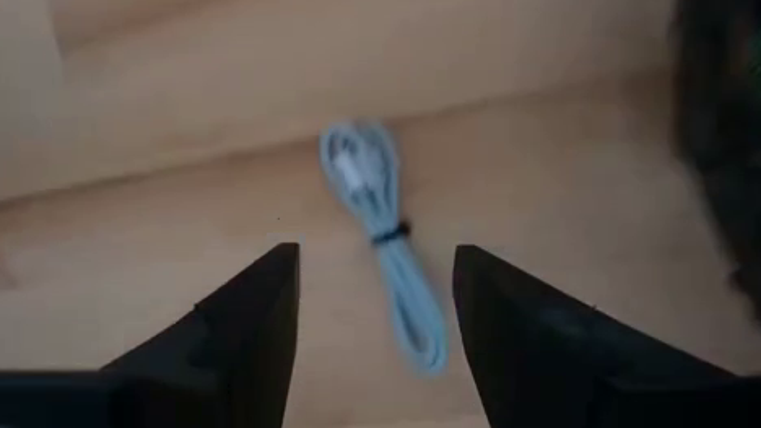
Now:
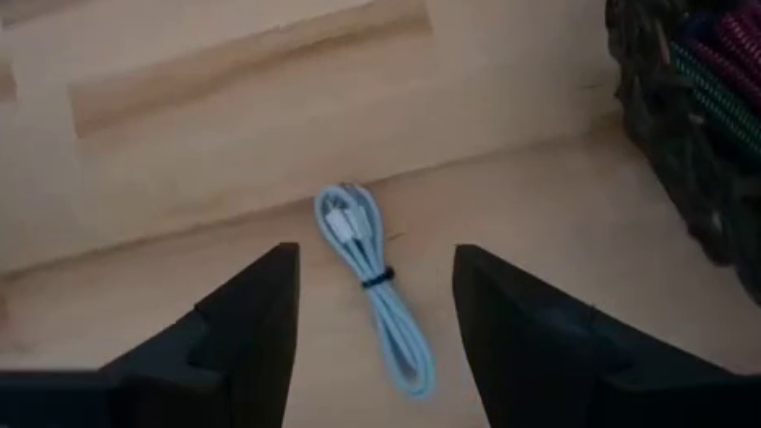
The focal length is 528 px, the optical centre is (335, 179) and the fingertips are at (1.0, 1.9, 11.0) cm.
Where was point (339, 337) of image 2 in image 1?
[349, 293]
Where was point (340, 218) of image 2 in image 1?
[349, 164]
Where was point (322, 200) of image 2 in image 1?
[329, 142]
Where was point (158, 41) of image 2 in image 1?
out of view
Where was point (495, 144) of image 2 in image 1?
[530, 83]
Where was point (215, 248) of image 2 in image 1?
[216, 186]
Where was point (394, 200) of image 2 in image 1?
[415, 141]
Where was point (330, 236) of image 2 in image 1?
[337, 184]
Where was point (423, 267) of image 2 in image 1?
[439, 225]
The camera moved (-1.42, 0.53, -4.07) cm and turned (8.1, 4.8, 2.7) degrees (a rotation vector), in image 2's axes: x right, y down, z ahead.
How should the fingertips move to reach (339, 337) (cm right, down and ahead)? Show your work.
Same point in image 1: (349, 293)
Lens distortion: small
Corrected for the turn = (349, 293) rotated by (-8.1, -4.8, -2.7) degrees = (312, 375)
Disparity in y = 375 - 337 = 38 px
Pixels from centre = 375 - 179 = 196 px
Depth = (focal length * move down - pixels from centre * move ahead) / disparity = (528 * 0.53 - 196 * (-4.07)) / 38 = (279.84 - (-797.72)) / 38 = 1077.56 / 38 = 28.4 cm
Right of the camera = (x - centre x) * depth / focal length = (339 - 335) * 28.4 / 528 = 0.2 cm
Down from the camera = (y - centre y) * depth / focal length = (337 - 179) * 28.4 / 528 = 8.5 cm
Offset = (right, down, depth) - fingertips = (0.2, 8.5, 28.4) - (1.0, 1.9, 11.0) = (-0.8, 6.6, 17.4) cm
Would the fingertips close on that exact spot? no
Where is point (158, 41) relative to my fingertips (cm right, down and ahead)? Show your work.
Same point in image 1: out of view, so can't triangulate
Depth ~ 28.9 cm
Right of the camera = (x - centre x) * depth / focal length = (158 - 335) * 28.9 / 528 = -9.7 cm
Down from the camera = (y - centre y) * depth / focal length = (41 - 179) * 28.9 / 528 = -7.6 cm
Offset = (right, down, depth) - fingertips = (-9.7, -7.6, 28.9) - (1.0, 1.9, 11.0) = (-10.7, -9.5, 17.9) cm
Would the fingertips close on that exact spot? no
